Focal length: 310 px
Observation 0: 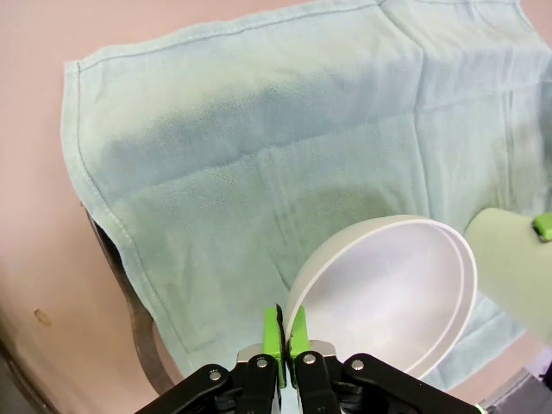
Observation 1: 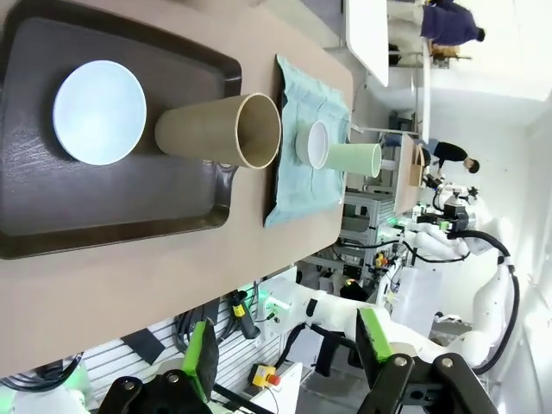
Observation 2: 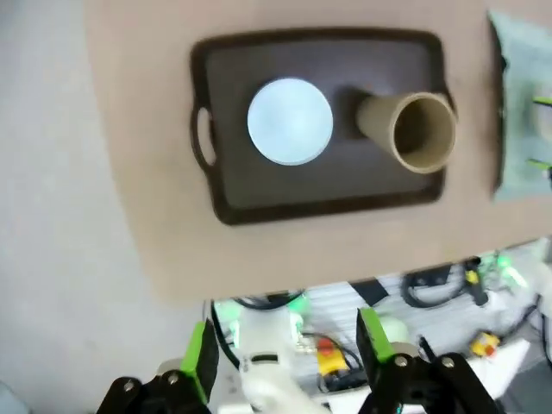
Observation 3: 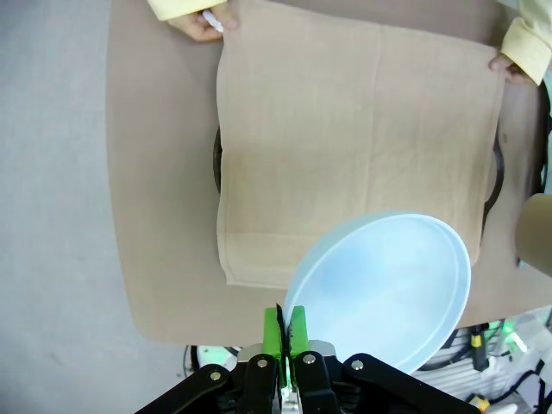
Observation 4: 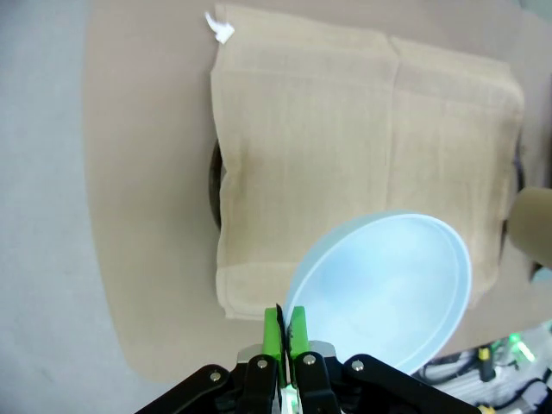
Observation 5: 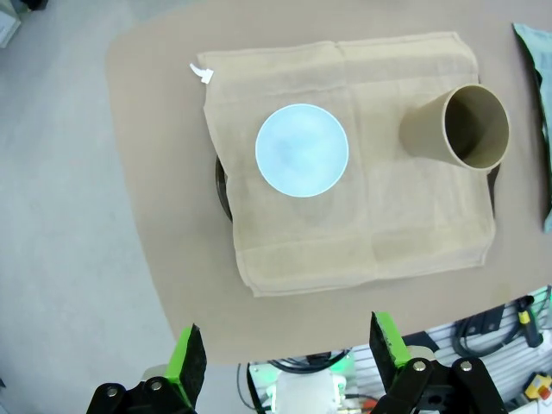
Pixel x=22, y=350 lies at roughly 1677 millimetres from the camera.
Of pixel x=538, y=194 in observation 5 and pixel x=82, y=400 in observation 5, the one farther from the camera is pixel x=82, y=400 in observation 5.
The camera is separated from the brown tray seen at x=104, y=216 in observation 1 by 364 millimetres.
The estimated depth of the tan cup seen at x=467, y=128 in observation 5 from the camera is 323 millimetres.
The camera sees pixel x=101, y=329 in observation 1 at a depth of 378 millimetres.
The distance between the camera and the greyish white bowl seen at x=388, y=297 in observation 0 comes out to 170 millimetres.
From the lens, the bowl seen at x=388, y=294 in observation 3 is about 163 millimetres away.
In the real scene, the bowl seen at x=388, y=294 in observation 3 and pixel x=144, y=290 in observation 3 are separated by 398 millimetres, point to point.
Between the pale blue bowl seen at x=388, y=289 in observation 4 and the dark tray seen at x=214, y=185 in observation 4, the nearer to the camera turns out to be the pale blue bowl.
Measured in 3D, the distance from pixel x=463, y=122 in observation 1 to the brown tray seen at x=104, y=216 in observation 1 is 5623 millimetres.
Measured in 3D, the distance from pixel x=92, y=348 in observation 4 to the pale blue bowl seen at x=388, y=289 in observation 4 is 1738 millimetres.
